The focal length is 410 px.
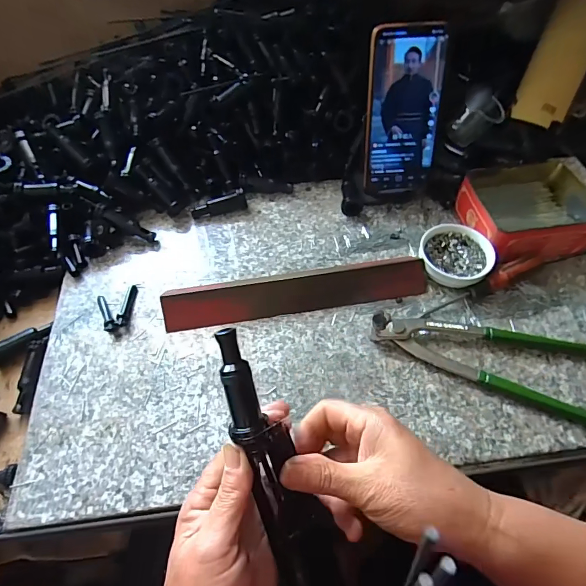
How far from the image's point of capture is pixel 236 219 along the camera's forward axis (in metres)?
0.49

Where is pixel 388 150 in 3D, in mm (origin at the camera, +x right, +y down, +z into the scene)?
(107, -159, 455)

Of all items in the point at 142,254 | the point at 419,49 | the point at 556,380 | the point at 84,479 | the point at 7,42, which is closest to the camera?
the point at 84,479

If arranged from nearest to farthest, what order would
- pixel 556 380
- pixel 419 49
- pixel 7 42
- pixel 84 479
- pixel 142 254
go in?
pixel 84 479 → pixel 556 380 → pixel 419 49 → pixel 142 254 → pixel 7 42

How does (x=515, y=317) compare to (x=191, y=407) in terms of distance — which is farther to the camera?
(x=515, y=317)

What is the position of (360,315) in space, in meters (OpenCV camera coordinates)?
(0.067, 0.023, 0.405)

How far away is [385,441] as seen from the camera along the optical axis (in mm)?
255

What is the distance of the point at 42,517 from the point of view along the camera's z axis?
12.07 inches

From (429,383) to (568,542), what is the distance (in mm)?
149

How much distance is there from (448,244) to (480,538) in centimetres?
29.0

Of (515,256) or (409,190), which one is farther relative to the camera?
(409,190)

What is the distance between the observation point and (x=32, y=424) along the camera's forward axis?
0.35m

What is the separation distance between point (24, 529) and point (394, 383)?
0.31 metres

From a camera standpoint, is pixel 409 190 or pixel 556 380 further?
pixel 409 190

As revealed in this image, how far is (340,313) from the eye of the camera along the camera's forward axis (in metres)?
0.41

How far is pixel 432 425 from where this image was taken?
1.122 ft

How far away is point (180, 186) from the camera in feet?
1.60

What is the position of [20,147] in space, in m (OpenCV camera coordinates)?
(-0.314, -0.168, 0.470)

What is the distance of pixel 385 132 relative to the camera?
1.454 ft

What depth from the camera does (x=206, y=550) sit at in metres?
0.21

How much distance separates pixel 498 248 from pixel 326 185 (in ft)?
0.72

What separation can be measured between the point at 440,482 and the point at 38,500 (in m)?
0.30

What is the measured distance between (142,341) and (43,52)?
0.63 meters
